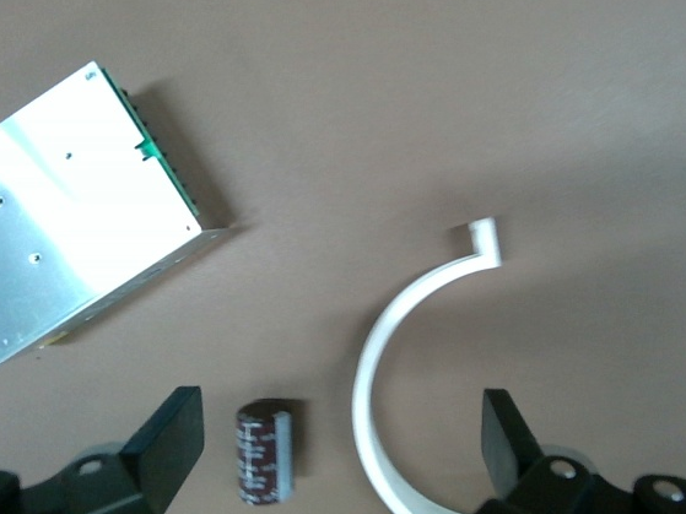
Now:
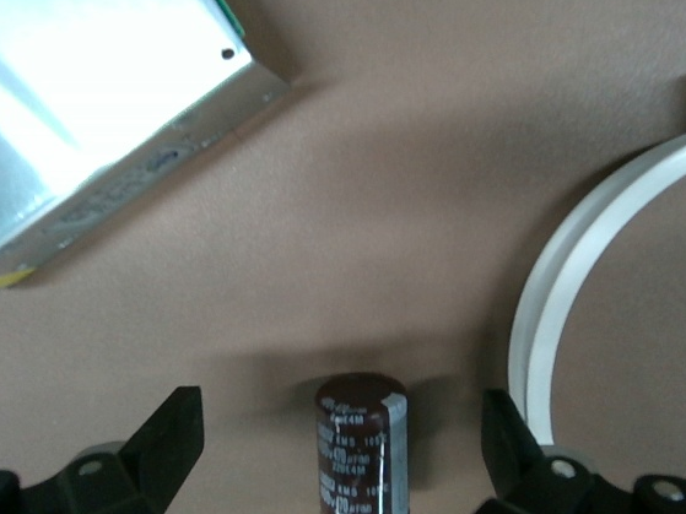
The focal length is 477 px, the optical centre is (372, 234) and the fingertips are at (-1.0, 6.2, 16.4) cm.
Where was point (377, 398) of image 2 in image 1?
[270, 413]
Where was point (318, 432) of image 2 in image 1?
[236, 433]
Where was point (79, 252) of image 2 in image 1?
[97, 322]
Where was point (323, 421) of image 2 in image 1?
[238, 427]
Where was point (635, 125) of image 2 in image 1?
[424, 255]
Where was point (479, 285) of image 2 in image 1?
[336, 345]
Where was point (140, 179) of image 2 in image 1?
[138, 283]
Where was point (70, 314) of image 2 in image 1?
[88, 361]
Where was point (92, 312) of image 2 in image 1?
[103, 360]
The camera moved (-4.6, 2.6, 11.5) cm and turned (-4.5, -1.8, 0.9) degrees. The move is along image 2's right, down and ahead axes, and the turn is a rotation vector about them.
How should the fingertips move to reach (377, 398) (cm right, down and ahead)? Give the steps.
Same point in image 1: (270, 413)
Lens distortion: small
Corrected for the turn = (270, 413) rotated by (4.5, 1.8, -0.9) degrees = (290, 372)
Parallax in x = 290 - 377 = -87 px
Pixels from centre = 290 - 372 = -82 px
Depth = (focal length * move right - pixels from centre * move ahead) / parallax = (477 * (-4.6) - (-82) * 11.5) / (-87) = (-2194.2 - (-943)) / (-87) = -1251.2 / (-87) = 14.4 cm
Right of the camera = (x - centre x) * depth / focal length = (377 - 372) * 14.4 / 477 = 0.2 cm
Down from the camera = (y - centre y) * depth / focal length = (398 - 234) * 14.4 / 477 = 5.0 cm
Offset = (right, down, depth) - fingertips = (0.2, 5.0, 14.4) - (-1.0, 6.2, 16.4) = (1.2, -1.2, -2.0) cm
Between the fingers? maybe
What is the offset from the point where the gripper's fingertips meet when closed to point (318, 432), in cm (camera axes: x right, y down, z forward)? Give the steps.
Same point in image 1: (236, 433)
Lens distortion: small
Corrected for the turn = (236, 433) rotated by (4.5, 1.8, -0.9) degrees = (258, 391)
Parallax in x = 258 - 318 = -60 px
Pixels from centre = 258 - 372 = -114 px
Depth = (focal length * move right - pixels from centre * move ahead) / parallax = (477 * (-4.6) - (-114) * 11.5) / (-60) = (-2194.2 - (-1311)) / (-60) = -883.2 / (-60) = 14.7 cm
Right of the camera = (x - centre x) * depth / focal length = (318 - 372) * 14.7 / 477 = -1.7 cm
Down from the camera = (y - centre y) * depth / focal length = (432 - 234) * 14.7 / 477 = 6.1 cm
Offset = (right, down, depth) - fingertips = (-1.7, 6.1, 14.7) - (-1.0, 6.2, 16.4) = (-0.7, -0.1, -1.7) cm
Between the fingers? yes
